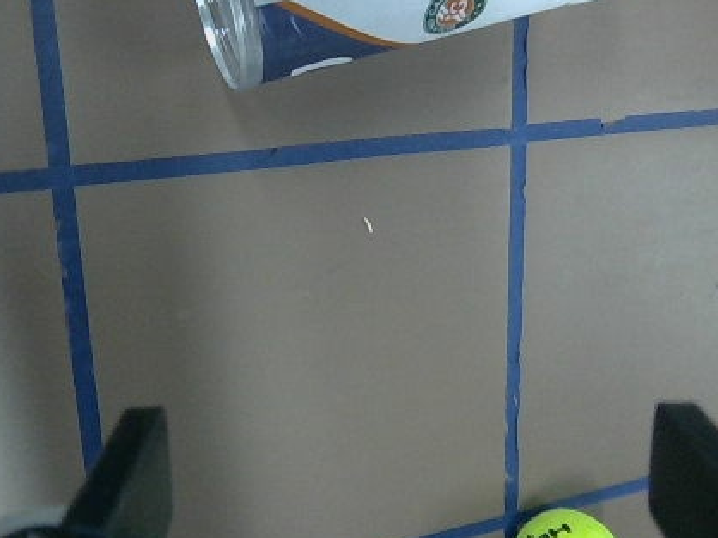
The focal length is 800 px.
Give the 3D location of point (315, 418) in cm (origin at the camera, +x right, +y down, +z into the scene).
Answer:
(-2.4, 8.1, 44.4)

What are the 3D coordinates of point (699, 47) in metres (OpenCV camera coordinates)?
(0.201, -0.131, 0.469)

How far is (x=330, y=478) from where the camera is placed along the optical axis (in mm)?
458

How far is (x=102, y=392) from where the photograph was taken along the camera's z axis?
15.67 inches

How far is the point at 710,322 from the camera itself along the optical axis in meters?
0.528

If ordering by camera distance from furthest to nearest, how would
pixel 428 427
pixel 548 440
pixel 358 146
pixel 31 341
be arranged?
pixel 548 440
pixel 428 427
pixel 358 146
pixel 31 341

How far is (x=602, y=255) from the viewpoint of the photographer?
0.483 m

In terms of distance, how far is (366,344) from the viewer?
44.3 centimetres

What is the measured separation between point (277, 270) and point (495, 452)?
0.605 ft

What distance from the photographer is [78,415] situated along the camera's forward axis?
1.302 feet

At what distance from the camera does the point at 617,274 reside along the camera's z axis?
1.612 ft

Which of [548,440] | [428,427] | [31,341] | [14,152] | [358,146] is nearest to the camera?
[14,152]

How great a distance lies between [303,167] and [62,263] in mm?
124

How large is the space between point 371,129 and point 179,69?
0.102m

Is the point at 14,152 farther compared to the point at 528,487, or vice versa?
the point at 528,487

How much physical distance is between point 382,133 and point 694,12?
0.205 meters

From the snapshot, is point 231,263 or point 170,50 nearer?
point 170,50

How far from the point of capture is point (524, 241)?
1.515 ft

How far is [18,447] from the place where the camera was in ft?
1.283

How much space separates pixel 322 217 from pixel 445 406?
139 mm

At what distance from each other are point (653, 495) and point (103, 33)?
1.000 feet

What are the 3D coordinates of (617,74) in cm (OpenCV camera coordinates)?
(14.7, -11.1, 45.4)

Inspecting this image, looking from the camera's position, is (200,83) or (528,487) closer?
(200,83)
